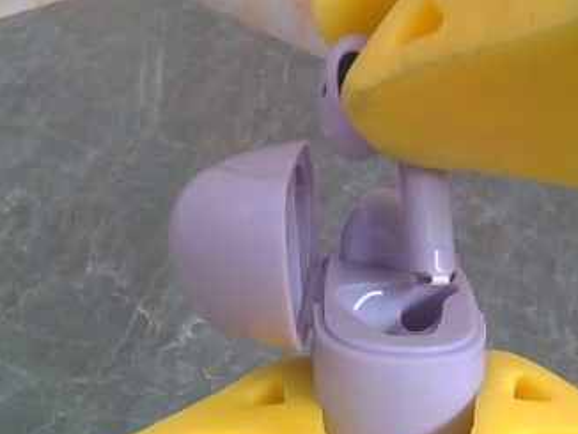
Which has the larger distance to the camera, point x=291, y=259 or point x=570, y=356? -> point x=570, y=356
Verify: point x=389, y=100 has smaller depth from the camera than point x=543, y=289. -> yes
Note to self: check how much farther point x=187, y=50 is from the camera than the lavender charging case at x=392, y=374. No need to be exact. Spell it out. -> sixty centimetres
